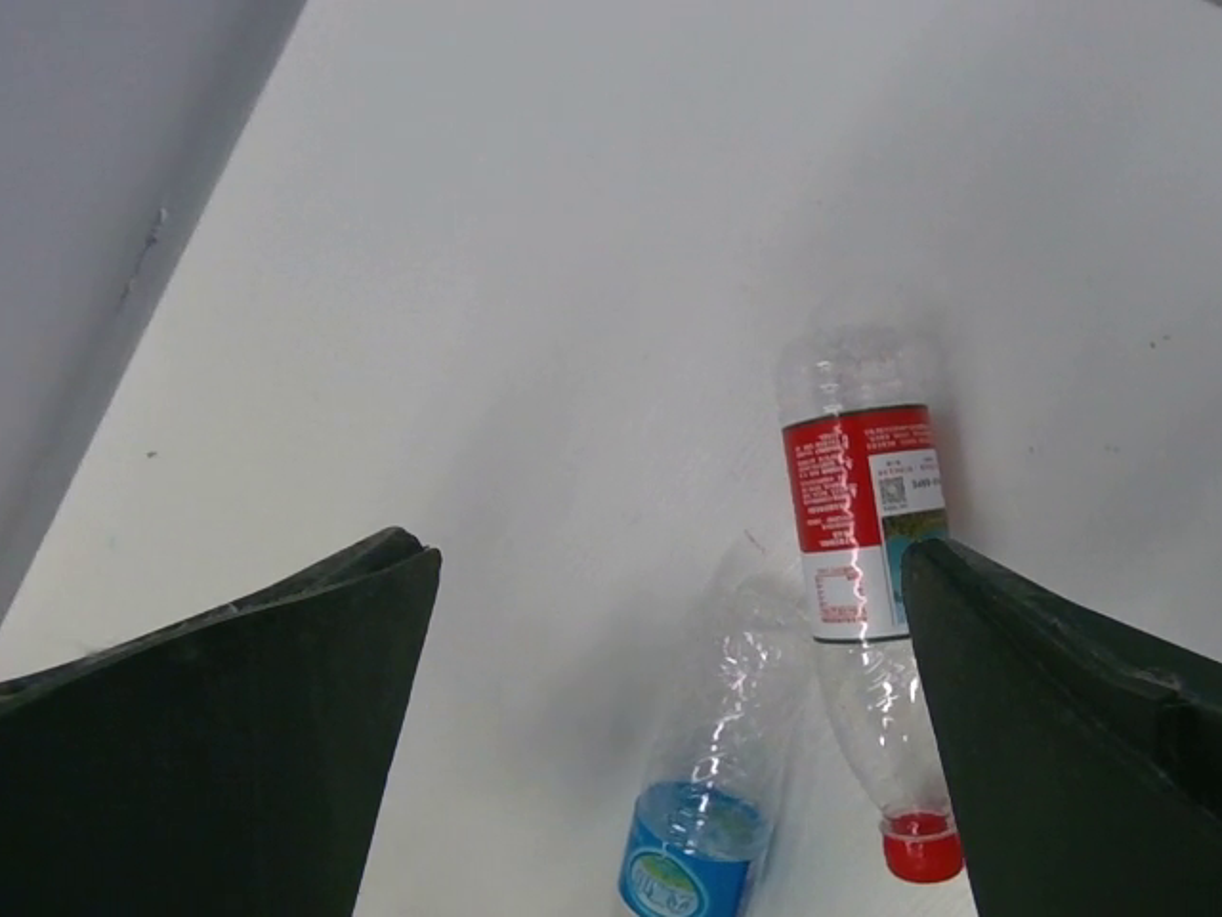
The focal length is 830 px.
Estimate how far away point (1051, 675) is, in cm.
9.3
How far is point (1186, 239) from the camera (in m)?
0.329
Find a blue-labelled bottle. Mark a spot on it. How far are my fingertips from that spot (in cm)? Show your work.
Where the fingertips would meet: at (665, 556), depth ≈ 14.9 cm
Blue-labelled bottle: at (716, 772), depth ≈ 41.0 cm
Ahead = object depth - fingertip depth = 41.0 - 14.9 = 26.1 cm
Right of the fingertips ≈ 2.2 cm
Down from the fingertips ≈ 14.0 cm
Total distance = sqrt(ahead^2 + right^2 + down^2) = sqrt(26.1^2 + 2.2^2 + 14.0^2) = 29.7 cm
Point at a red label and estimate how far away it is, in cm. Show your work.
Pixel: (835, 444)
Edge pixels: (854, 414), (873, 544)
Span in pixels = sqrt((873 - 854)^2 + (544 - 414)^2) = 131 px
True span ≈ 5.1 cm
Distance = focal length * true span / span in pixels = 830 * 5.1 / 131 = 32.3 cm
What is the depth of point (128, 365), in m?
0.624
